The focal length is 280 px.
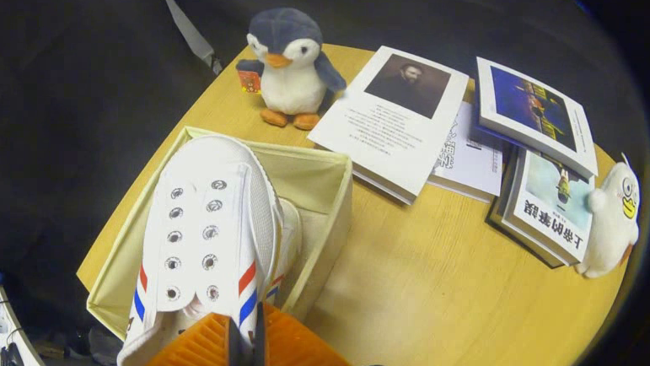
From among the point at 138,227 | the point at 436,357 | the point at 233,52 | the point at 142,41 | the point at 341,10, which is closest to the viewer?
the point at 138,227

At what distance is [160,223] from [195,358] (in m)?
0.086

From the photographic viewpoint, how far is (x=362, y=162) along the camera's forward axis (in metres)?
0.348

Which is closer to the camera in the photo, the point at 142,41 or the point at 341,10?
the point at 341,10

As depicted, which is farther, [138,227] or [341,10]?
[341,10]

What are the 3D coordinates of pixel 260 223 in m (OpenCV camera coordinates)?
(-0.033, 0.025, 0.140)

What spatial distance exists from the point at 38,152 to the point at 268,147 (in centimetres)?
77.8

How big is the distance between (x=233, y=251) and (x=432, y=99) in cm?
38.3

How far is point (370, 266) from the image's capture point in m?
0.353

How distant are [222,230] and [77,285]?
1172 millimetres

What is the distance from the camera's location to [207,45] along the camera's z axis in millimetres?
900

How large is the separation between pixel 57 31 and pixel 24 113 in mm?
291

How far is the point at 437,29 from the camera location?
1.572 ft

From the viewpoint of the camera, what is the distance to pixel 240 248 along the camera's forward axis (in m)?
0.124

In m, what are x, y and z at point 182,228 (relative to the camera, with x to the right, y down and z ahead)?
(-0.073, 0.027, 0.127)

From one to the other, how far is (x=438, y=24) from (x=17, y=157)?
44.83 inches

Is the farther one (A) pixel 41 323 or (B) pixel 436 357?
(A) pixel 41 323

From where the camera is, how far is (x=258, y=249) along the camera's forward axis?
13.2 centimetres

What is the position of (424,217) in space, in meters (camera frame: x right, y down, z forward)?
(0.144, 0.052, 0.375)

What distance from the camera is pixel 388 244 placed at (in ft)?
1.195

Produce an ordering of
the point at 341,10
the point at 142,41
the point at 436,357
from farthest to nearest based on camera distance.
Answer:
1. the point at 142,41
2. the point at 341,10
3. the point at 436,357

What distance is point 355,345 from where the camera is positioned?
30.3 cm

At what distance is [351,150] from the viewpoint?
358mm
